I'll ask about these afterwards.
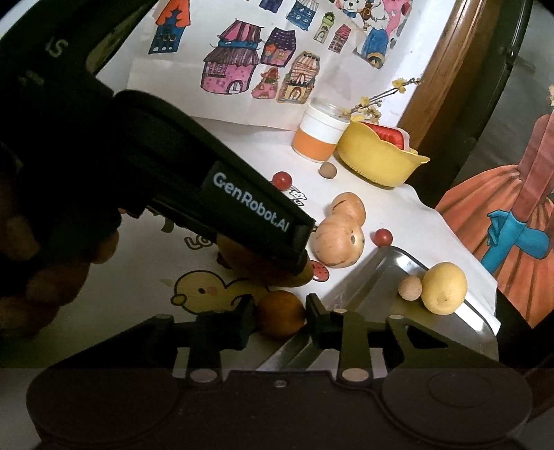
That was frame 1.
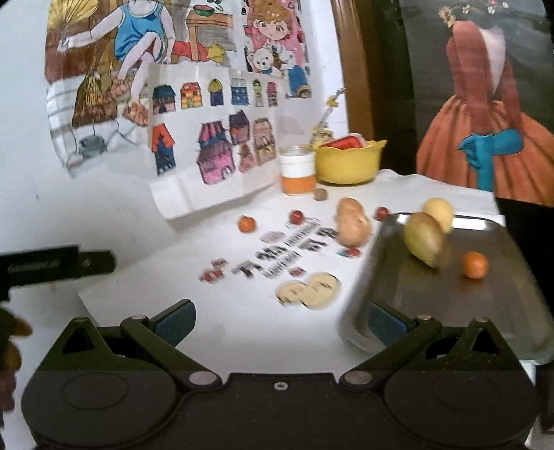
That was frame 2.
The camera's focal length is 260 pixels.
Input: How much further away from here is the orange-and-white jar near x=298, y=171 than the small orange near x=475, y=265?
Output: 35.1 centimetres
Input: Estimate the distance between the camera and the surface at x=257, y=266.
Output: 33.4 centimetres
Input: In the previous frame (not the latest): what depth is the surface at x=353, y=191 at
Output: 42.5 centimetres
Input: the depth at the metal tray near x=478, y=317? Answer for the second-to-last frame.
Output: 24.5 centimetres
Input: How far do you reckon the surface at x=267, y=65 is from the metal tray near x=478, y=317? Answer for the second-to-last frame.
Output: 44.8 centimetres
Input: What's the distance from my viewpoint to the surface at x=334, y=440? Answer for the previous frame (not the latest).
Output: 3.6 centimetres
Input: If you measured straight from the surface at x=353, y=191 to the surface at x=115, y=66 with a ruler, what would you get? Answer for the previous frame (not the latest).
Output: 40.3 centimetres
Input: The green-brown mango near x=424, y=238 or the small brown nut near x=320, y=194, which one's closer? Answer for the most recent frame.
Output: the green-brown mango
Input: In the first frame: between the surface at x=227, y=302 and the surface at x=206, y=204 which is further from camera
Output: the surface at x=227, y=302
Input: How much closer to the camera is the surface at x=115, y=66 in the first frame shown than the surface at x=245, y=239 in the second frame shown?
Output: 21.5 centimetres
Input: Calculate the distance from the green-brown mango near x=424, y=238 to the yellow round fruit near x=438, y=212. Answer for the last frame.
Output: 7.5 centimetres
